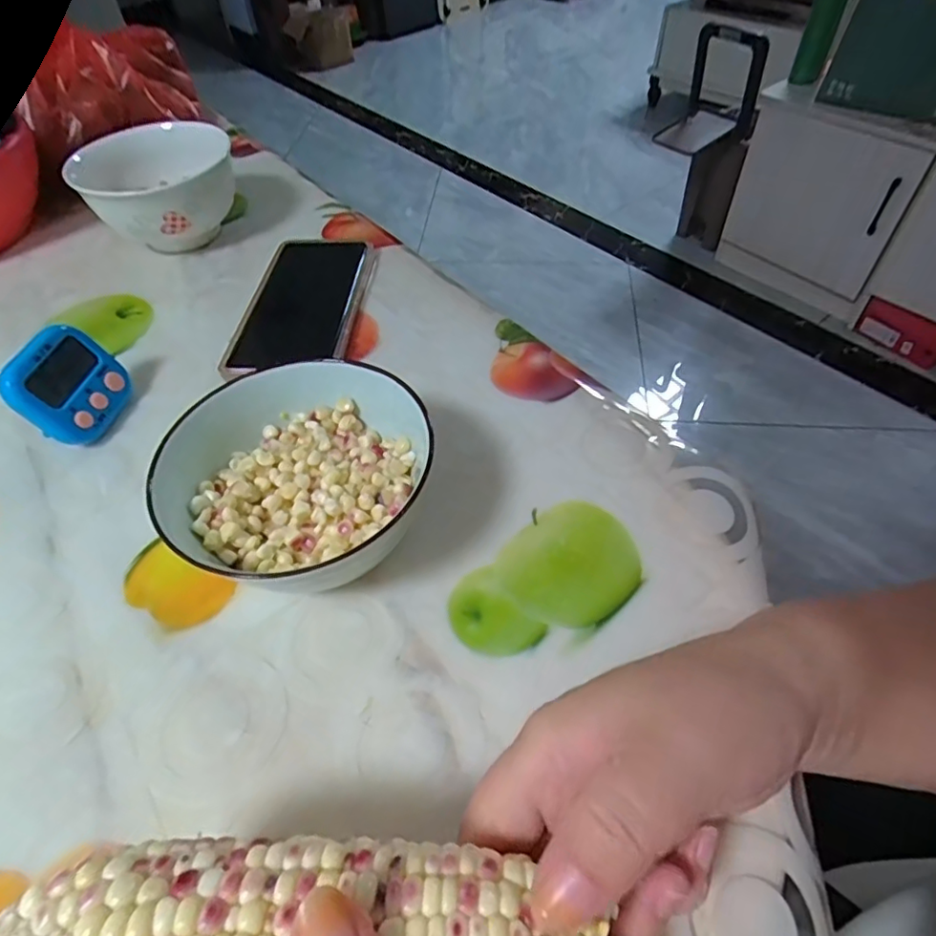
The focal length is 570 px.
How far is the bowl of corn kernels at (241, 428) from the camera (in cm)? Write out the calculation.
Endpoints: (146, 473), (430, 472)
Physical size ≈ 14.1 cm
Size in the image = √((430 - 146)² + (473 - 472)²) = 284 px
Distance from the camera = focal length · physical size / size in the image = 570 · 14.1 / 284 = 28.3 cm
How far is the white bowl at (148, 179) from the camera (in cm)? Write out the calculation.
Endpoints: (61, 175), (234, 175)
Physical size ≈ 14.6 cm
Size in the image = 234 - 61 = 173 px
Distance from the camera = focal length · physical size / size in the image = 570 · 14.6 / 173 = 48.1 cm
